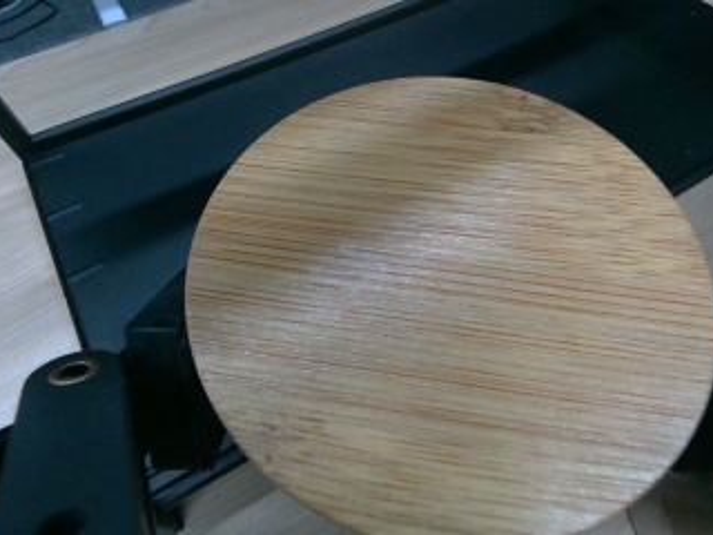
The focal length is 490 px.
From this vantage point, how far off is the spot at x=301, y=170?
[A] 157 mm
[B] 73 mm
B
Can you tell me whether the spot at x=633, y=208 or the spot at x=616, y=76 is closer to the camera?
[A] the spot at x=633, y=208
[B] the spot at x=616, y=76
A
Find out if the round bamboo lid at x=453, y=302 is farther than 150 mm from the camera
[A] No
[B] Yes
A
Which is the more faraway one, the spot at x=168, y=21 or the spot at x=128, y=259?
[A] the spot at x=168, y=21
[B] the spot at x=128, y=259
A
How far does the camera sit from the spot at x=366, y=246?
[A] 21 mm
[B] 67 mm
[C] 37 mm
B
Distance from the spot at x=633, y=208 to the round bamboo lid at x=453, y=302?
30 mm
